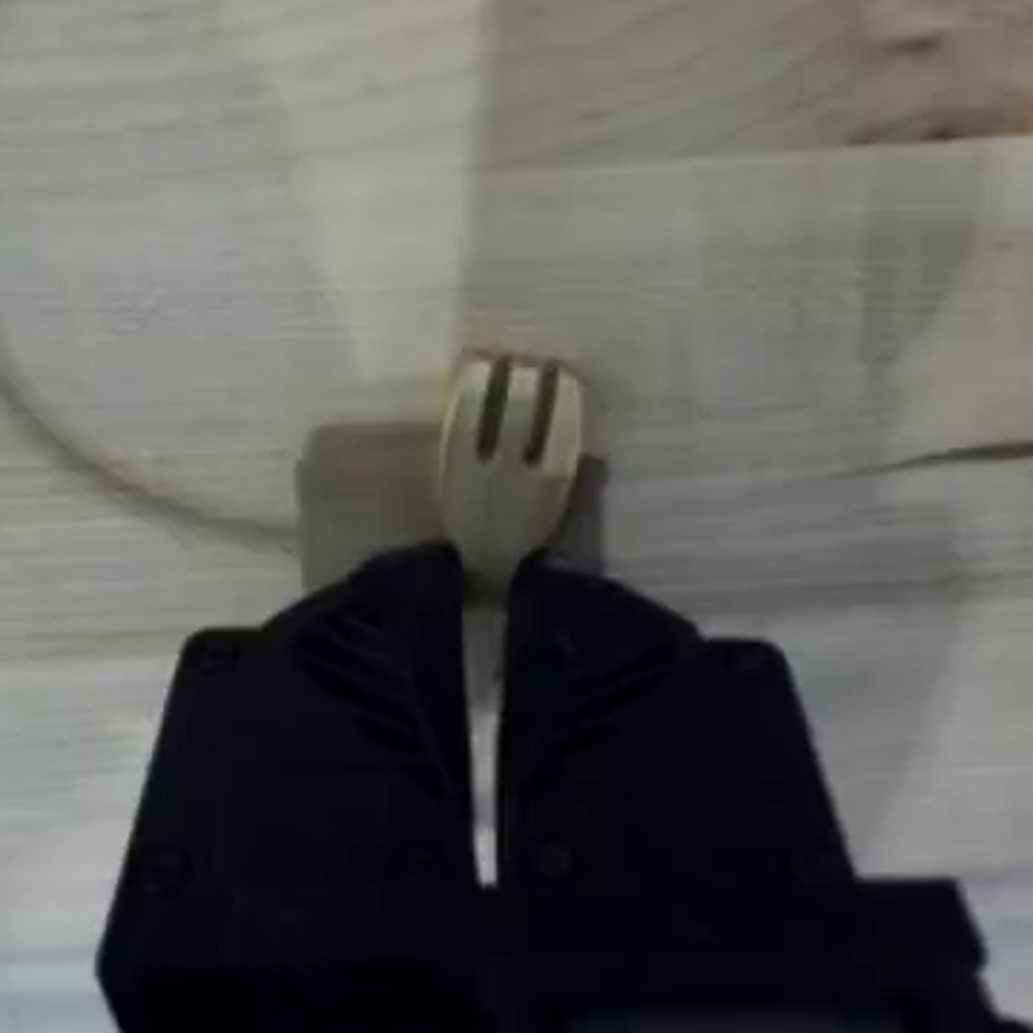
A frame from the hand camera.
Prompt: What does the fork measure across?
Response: 27 mm

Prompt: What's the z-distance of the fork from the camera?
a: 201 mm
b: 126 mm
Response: a: 201 mm

